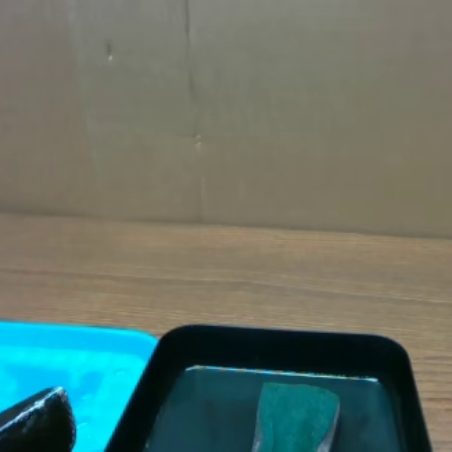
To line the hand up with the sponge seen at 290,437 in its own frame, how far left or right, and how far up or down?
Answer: right by 0.2 centimeters / down by 14.8 centimeters
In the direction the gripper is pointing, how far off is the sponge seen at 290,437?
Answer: 12.9 centimeters
